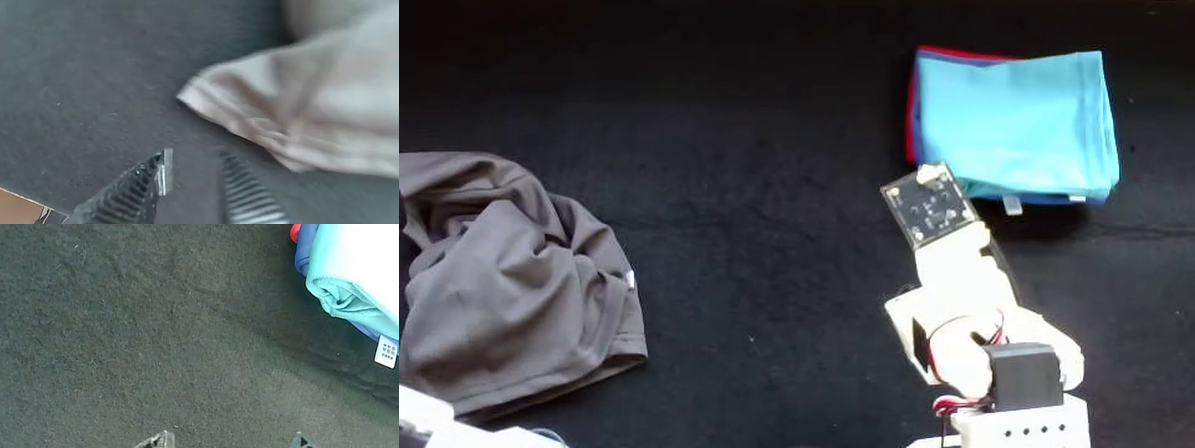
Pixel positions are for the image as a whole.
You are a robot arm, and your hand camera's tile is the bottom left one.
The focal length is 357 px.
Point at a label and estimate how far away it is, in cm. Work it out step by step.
Position in the image: (385, 352)
Endpoints: (383, 365), (390, 341)
Apparent size = sqrt((390 - 383)^2 + (365 - 341)^2) = 25 px
Real size: about 1.7 cm
Depth = focal length * real size / apparent size = 357 * 1.7 / 25 = 24.3 cm
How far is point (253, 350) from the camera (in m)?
0.244
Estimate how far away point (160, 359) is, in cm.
23.3
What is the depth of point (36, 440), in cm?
21.6
